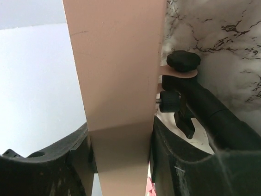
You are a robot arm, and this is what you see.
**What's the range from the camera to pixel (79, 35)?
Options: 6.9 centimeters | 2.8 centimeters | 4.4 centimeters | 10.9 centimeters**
6.9 centimeters

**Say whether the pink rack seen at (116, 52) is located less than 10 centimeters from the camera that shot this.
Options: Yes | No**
Yes

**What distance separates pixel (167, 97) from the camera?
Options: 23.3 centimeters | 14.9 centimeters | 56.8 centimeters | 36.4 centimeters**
14.9 centimeters

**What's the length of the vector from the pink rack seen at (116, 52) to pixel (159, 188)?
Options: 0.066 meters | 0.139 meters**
0.066 meters

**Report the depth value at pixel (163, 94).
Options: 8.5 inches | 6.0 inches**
6.0 inches

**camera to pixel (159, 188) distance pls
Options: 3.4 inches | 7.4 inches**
3.4 inches

